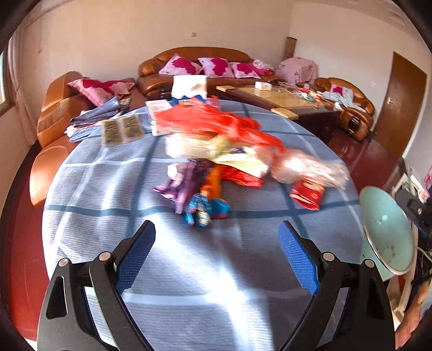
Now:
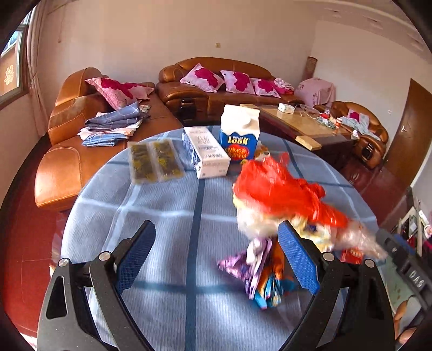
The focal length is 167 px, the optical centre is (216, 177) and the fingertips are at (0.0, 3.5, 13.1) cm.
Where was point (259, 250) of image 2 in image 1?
[182, 167]
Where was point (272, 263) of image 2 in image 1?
[201, 184]
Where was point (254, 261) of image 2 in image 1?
[176, 176]
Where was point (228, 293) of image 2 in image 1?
[162, 213]
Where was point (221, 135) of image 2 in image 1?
[173, 100]
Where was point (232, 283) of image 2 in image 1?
[167, 205]
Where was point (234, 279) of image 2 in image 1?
[168, 201]
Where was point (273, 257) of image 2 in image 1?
[204, 180]
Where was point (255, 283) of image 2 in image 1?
[182, 199]
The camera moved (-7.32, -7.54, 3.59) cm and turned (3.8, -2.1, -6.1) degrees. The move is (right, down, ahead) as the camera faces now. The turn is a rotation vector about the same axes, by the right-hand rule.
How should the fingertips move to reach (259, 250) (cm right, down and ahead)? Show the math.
Match in image 1: (182, 167)
Lens distortion: too large to triangulate
Depth by eye: about 15.0 cm
Right of the camera: about 4.3 cm
Down from the camera: about 7.2 cm
Offset = (right, down, depth) - fingertips = (4.3, 7.2, 15.0) - (0.0, 3.5, 13.1) = (4.3, 3.7, 1.9) cm
Between the fingers? no
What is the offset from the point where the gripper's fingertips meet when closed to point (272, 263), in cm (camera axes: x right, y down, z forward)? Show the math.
Match in image 1: (201, 184)
Lens distortion: too large to triangulate
Depth by eye: about 16.0 cm
Right of the camera: about 6.2 cm
Down from the camera: about 9.5 cm
Offset = (right, down, depth) - fingertips = (6.2, 9.5, 16.0) - (0.0, 3.5, 13.1) = (6.2, 6.0, 2.9) cm
Between the fingers? no
